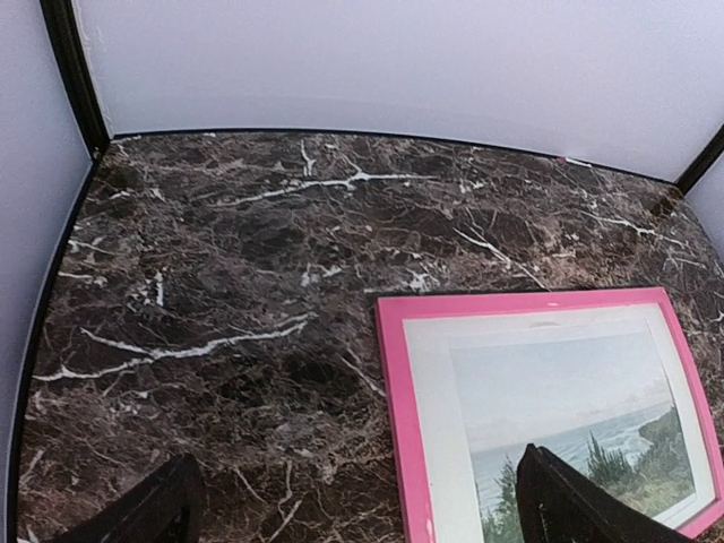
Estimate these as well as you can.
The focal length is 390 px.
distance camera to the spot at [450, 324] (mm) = 366
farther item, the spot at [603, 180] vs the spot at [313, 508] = spot at [603, 180]
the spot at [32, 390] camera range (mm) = 271
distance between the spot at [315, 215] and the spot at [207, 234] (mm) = 121
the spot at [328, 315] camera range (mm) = 366
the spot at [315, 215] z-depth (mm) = 431
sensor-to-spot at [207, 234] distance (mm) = 397
